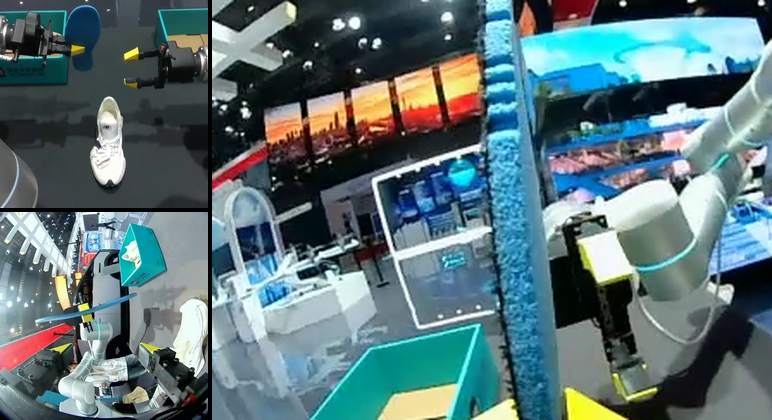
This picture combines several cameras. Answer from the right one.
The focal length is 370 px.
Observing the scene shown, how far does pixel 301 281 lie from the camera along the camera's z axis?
540.6 centimetres

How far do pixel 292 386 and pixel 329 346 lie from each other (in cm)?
89.2

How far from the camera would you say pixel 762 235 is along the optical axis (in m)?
2.239

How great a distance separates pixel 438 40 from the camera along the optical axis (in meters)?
5.675

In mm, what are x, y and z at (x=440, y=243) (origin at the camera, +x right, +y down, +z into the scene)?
(-816, 507, 5678)

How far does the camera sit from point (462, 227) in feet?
19.194

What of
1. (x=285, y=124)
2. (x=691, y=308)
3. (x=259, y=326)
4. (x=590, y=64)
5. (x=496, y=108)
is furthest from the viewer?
(x=285, y=124)

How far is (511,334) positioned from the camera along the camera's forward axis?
63 mm

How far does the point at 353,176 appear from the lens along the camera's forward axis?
6.173m

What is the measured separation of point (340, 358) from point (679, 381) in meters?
4.308

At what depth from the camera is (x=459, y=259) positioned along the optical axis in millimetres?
5558

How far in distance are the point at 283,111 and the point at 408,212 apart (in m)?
3.336

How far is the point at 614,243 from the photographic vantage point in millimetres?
217

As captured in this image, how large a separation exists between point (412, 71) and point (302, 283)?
3969mm

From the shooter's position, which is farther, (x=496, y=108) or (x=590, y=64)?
(x=590, y=64)

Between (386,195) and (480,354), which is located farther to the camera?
(386,195)

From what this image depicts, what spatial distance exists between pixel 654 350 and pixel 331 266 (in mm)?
6045

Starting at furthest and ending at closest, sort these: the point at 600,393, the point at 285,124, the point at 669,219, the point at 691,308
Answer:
the point at 285,124
the point at 691,308
the point at 600,393
the point at 669,219

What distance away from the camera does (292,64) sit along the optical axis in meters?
5.137

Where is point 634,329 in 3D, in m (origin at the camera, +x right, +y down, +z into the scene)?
(0.351, 0.296, 0.822)

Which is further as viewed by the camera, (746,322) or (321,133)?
(321,133)

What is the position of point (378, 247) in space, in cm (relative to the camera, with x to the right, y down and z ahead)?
(-205.6, 60.4, 631.8)

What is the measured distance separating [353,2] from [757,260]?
5.583 metres
